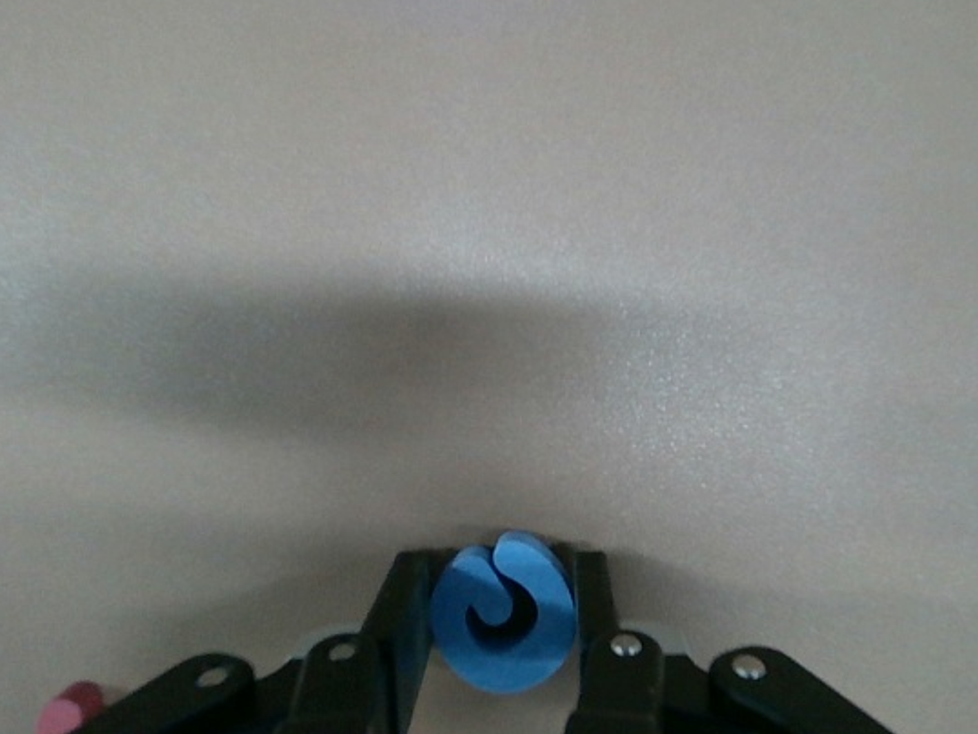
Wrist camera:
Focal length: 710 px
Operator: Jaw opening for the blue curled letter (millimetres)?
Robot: 30mm
